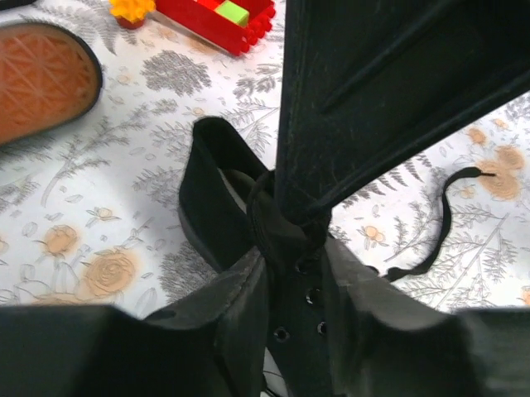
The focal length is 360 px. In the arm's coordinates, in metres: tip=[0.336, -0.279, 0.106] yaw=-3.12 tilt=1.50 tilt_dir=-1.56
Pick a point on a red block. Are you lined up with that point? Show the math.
Red block: pixel (214, 21)
Spot straight below the gripper: (296, 247)
Error right in the picture ≈ -0.070 m
Error up in the picture ≈ 0.264 m
Picture right, in the arm's axes = (cos(yaw), sin(yaw)) = (cos(-3.12), sin(-3.12)) = (-1.000, -0.022)
Picture up, in the arm's axes = (-sin(yaw), cos(yaw)) = (0.022, -1.000)
Move = error right * picture right + error up * picture up = -0.070 * (-1.000, -0.022) + 0.264 * (0.022, -1.000) = (0.076, -0.262) m
Target = tip + move = (0.336, -0.279) + (0.076, -0.262) = (0.412, -0.541) m
Distance to move = sqrt(0.076^2 + (-0.262)^2) = 0.273 m
Lined up (within 0.02 m)? 0.273 >= 0.02, so no
